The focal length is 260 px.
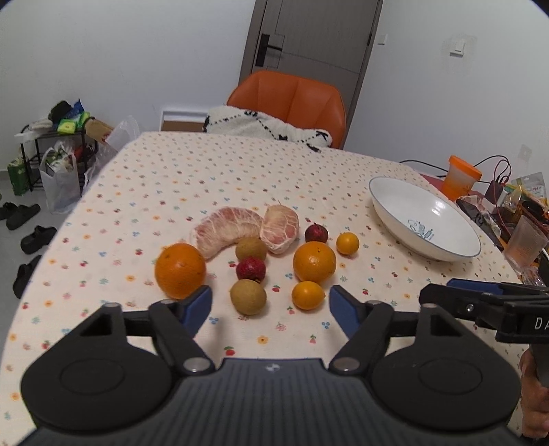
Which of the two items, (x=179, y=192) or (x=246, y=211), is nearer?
(x=246, y=211)

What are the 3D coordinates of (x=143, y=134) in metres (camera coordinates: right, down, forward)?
(-0.275, -0.202, 0.470)

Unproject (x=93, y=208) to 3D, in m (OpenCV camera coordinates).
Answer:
(-0.212, -0.025, 0.248)

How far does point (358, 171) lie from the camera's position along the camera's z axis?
1.694 feet

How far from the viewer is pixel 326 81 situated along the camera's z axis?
62.30 inches

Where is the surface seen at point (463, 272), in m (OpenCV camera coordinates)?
(0.279, 0.063, 0.293)

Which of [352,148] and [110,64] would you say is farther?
[352,148]

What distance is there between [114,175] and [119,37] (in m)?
1.60

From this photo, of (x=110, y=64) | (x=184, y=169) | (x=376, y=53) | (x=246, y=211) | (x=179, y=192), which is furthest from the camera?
(x=376, y=53)

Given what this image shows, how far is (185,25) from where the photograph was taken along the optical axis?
116.6 cm

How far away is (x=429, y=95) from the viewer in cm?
103.0

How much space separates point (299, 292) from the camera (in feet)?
0.65

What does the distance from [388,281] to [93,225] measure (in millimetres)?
324

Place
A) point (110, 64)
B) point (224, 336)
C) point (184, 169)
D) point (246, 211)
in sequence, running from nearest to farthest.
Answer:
point (224, 336), point (246, 211), point (184, 169), point (110, 64)

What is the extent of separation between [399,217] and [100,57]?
1913 mm

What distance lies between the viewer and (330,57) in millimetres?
1470

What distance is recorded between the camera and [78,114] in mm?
1224

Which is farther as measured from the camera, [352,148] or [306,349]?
[352,148]

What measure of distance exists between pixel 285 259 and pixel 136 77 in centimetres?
173.0

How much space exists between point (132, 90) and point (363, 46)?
1.67 metres

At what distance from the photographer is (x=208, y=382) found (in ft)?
0.17

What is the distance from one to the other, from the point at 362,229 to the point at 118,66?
179.7cm

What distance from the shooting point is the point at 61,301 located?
148 mm
